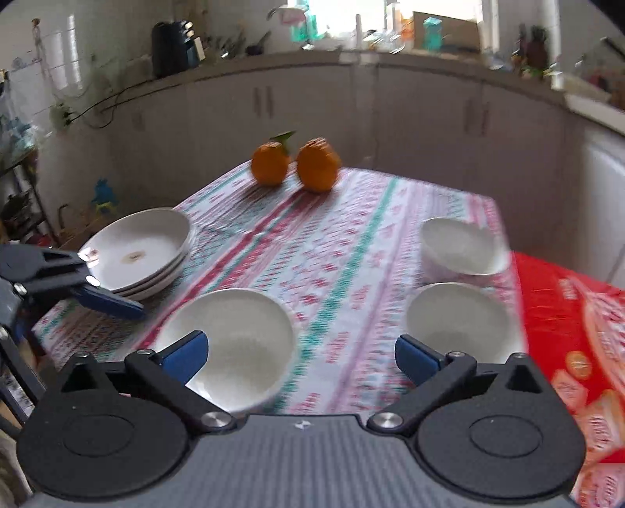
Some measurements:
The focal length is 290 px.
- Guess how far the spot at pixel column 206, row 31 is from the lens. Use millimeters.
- About 1269 millimeters from the camera.
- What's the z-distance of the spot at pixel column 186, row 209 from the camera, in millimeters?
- I'd say 484 millimeters.
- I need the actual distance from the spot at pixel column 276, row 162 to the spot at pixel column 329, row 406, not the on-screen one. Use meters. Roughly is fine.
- Approximately 0.42 meters.
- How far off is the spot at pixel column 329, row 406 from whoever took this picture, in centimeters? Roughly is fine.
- About 21 centimeters.
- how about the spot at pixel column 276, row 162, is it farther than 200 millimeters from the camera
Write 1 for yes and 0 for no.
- 1
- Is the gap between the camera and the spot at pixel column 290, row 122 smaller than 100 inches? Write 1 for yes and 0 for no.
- 1
